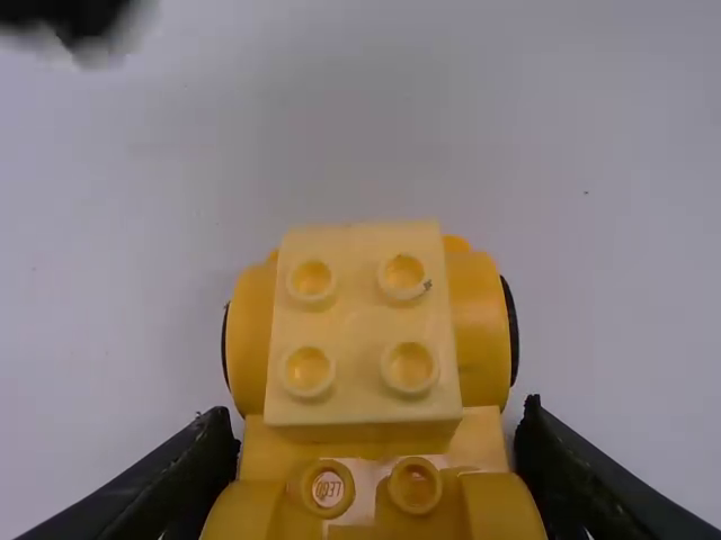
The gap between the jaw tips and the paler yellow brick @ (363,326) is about 3.2 centimetres.
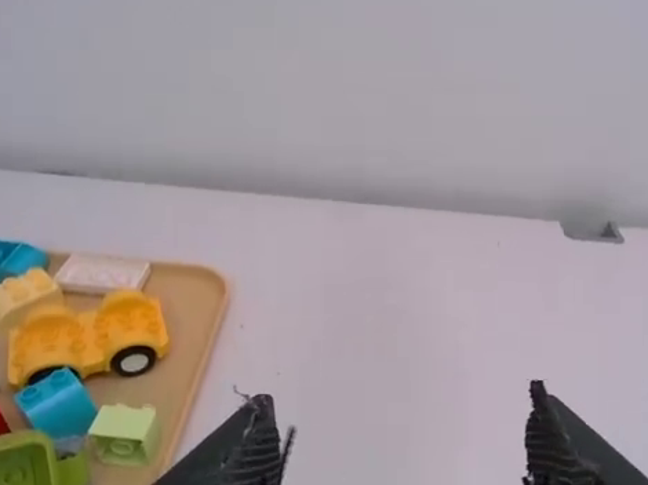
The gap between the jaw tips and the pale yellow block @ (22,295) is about 40.1 centimetres.
